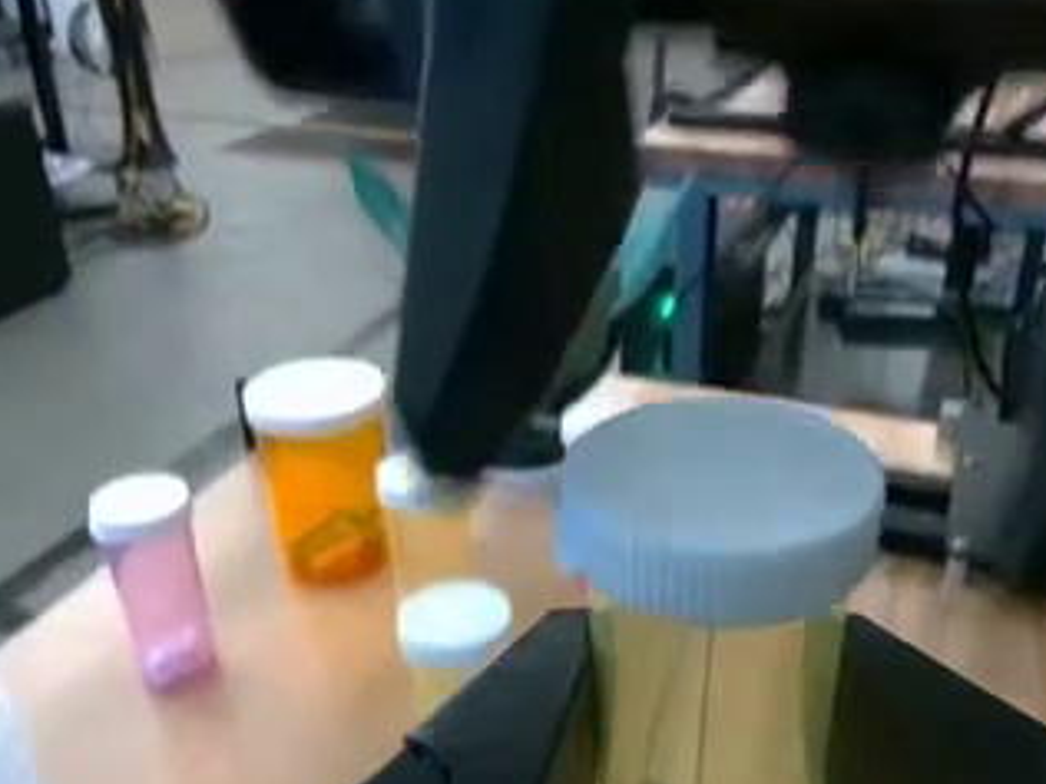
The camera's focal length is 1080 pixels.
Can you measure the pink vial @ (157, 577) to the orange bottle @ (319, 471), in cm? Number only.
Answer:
6.7
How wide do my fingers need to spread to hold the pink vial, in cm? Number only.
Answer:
2.3
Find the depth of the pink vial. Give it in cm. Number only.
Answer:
30.3
